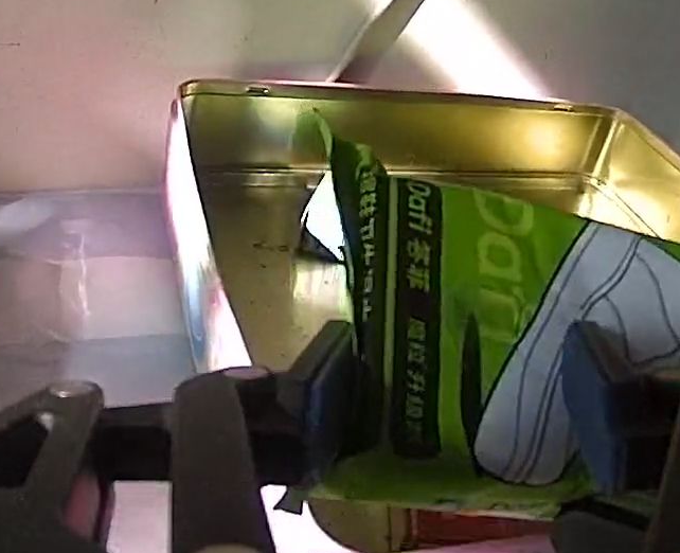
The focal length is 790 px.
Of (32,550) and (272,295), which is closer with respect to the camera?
(32,550)

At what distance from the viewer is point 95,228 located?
41.1 cm

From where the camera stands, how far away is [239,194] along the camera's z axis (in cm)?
45.3

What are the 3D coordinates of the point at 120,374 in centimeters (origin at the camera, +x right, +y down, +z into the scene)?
(-9.4, 4.3, 32.9)

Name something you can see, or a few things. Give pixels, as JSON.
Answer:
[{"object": "green snack packet", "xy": [479, 313]}]

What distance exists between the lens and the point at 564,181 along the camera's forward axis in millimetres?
538

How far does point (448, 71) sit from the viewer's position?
0.496 meters

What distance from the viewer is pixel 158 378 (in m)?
0.332

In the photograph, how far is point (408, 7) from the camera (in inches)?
17.81

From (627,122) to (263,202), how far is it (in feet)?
0.822

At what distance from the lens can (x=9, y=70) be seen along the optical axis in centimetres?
37.8

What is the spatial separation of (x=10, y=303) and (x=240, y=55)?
0.188 meters

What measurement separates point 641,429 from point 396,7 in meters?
0.392

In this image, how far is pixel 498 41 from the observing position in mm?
496

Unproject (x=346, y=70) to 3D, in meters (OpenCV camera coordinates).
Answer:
(0.003, -0.123, 0.465)

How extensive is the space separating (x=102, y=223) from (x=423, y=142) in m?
0.206
